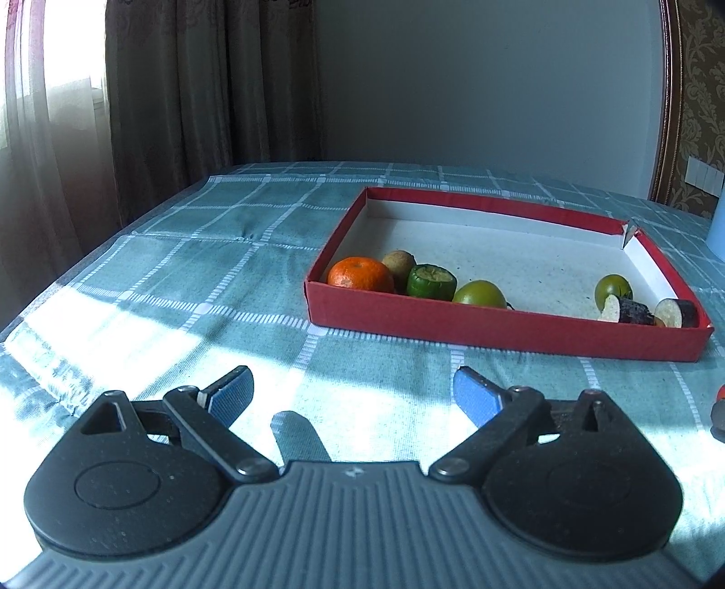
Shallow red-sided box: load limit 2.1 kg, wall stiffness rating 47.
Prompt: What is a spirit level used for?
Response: A spirit level is used to check whether a surface is perfectly horizontal or vertical.

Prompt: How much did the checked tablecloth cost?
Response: The photo doesn't show a price, so I can't tell what the tablecloth cost.

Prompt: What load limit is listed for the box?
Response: 2.1 kg

Prompt: Would you say the point at (218, 126) sits under 16 inches away from the camera?
Response: no

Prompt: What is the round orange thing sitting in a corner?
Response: It looks like a small citrus fruit, such as a mandarin or tangerine.

Prompt: Is the red box near (499, 324) further away from the camera than the spot near (400, 262)?
Response: no

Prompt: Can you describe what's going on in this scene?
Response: A two-fingered black gripper reaches over a table covered with a blue-green checked cloth. On the table is a shallow red-sided box with a white inside, holding a few pieces of fruit or vegetables. Sunlight falls across the cloth, and there are dark curtains on the left.

Prompt: From the camera, how far is the point at (359, 314) (inches)? A rough figure will do.
Response: I'd say 8 inches.

Prompt: How far is the spot near (400, 262) away from the red box near (499, 324) (inches)? A rough figure will do.
Response: It comes to 3 inches.

